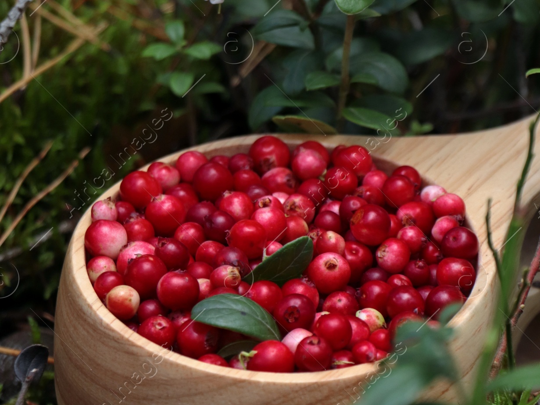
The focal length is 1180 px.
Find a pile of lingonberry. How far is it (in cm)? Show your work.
Location: (262, 215)
Endpoints: (85, 247), (477, 253)
Span in pixels = √((477 - 85)² + (253 - 247)²) = 392 px
Actual span ≈ 8.4 cm
Depth = focal length × actual span / span in pixels = 1180 × 8.4 / 392 = 25.3 cm
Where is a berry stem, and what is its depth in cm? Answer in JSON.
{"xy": [349, 22], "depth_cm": 27.0}
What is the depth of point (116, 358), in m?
0.224
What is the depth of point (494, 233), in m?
0.255
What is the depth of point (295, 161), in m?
0.272
